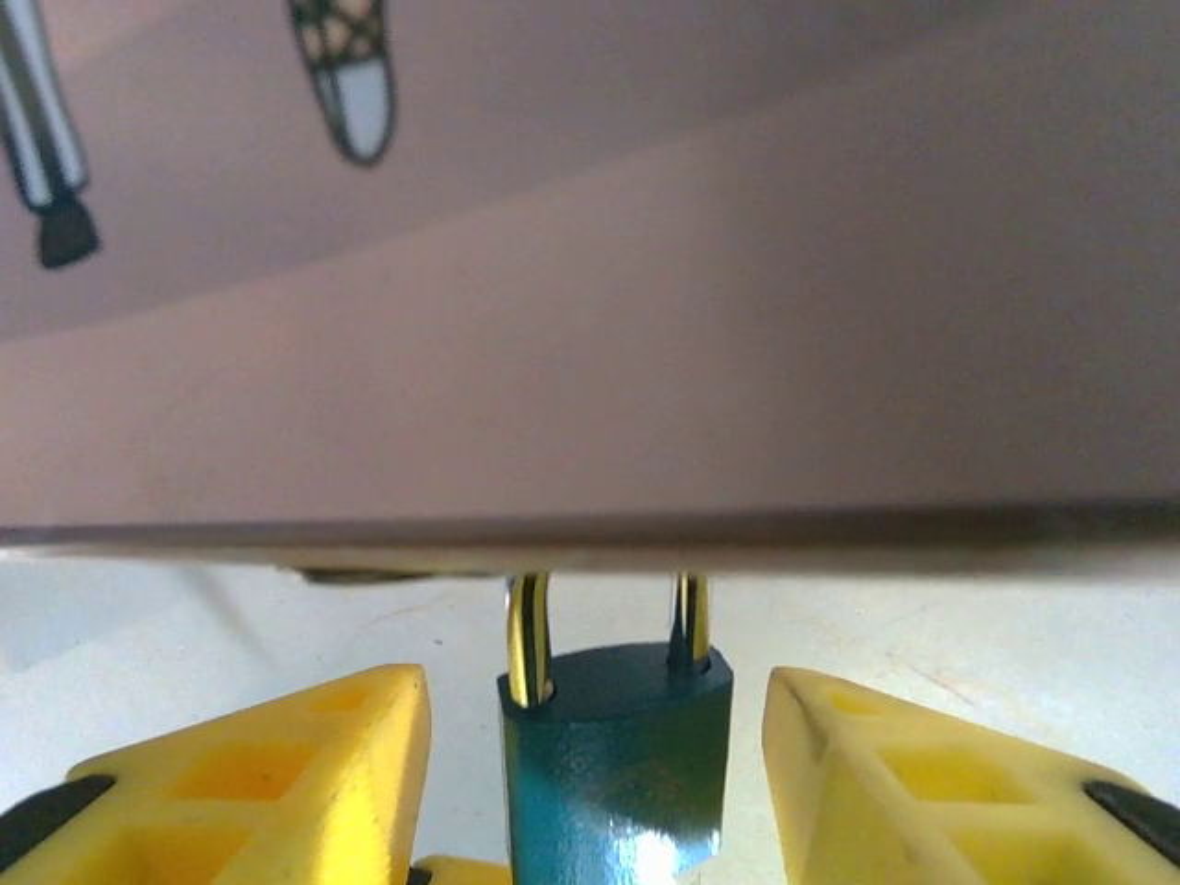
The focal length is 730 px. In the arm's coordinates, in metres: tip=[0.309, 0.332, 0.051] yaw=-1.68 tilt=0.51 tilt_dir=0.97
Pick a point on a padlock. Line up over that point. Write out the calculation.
Padlock: at (613, 777)
Going straight down, the gripper lands at: (596, 701)
Error right in the image ≈ 0.007 m
Error up in the image ≈ -0.001 m
Image right, in the arm's axes = (cos(yaw), sin(yaw)) = (cos(-1.68), sin(-1.68)) = (-0.109, -0.994)
Image up, in the arm's axes = (-sin(yaw), cos(yaw)) = (0.994, -0.109)
Move = error right × image right + error up × image up = 0.007 × (-0.109, -0.994) + (-0.001) × (0.994, -0.109) = (-0.002, -0.007) m
Goal = tip + move = (0.309, 0.332) + (-0.002, -0.007) = (0.307, 0.325) m
Distance to move = √((-0.002)² + (-0.007)²) = 0.007 m
Lined up before the move (within 0.02 m)? 0.007 < 0.02, so yes
